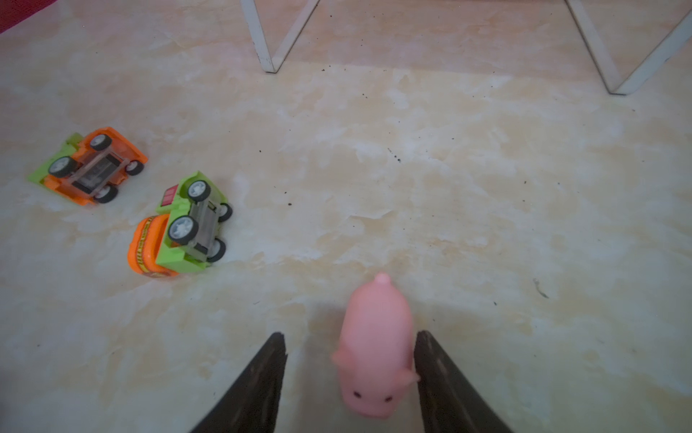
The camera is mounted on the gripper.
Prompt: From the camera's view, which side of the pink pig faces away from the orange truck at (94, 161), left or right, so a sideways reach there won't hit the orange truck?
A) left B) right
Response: B)

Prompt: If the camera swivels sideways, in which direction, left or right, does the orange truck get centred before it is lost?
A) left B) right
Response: A)

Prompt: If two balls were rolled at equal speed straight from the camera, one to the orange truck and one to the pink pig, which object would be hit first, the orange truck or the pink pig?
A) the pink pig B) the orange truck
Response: A)

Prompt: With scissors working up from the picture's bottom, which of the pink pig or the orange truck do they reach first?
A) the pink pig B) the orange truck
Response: A)

